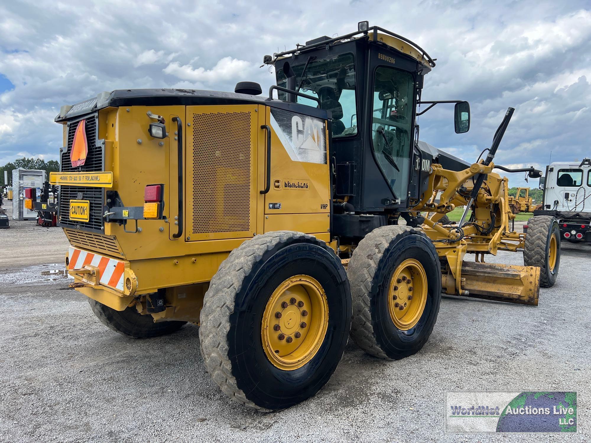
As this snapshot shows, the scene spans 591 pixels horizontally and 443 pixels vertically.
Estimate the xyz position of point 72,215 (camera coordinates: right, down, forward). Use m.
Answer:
(-1.80, -0.05, 3.38)

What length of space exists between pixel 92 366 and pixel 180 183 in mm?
2089

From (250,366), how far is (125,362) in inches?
72.2

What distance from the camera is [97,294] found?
342 centimetres

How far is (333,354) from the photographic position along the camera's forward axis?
3338 millimetres

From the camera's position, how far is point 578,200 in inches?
540

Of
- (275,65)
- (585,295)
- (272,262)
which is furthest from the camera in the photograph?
(585,295)

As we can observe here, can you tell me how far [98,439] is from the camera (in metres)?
2.75

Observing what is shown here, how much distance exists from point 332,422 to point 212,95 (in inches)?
102

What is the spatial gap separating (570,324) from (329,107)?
421 centimetres

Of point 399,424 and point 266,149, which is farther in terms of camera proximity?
point 266,149

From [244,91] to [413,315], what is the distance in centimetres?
280

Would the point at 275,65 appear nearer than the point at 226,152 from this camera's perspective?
No

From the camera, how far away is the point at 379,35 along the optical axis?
4.46 metres

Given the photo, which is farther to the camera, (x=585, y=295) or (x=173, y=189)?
(x=585, y=295)

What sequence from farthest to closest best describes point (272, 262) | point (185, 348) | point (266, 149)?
point (185, 348)
point (266, 149)
point (272, 262)

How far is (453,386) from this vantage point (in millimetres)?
3533

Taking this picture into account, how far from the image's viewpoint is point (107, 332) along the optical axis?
16.0ft

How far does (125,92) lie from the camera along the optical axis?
9.69ft

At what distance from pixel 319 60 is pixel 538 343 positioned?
4.03 m

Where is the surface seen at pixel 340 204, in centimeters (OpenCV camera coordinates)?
(50, -18, 464)

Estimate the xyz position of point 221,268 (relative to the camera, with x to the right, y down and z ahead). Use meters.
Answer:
(-0.52, 0.33, 2.95)

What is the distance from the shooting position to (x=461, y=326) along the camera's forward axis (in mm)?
5297
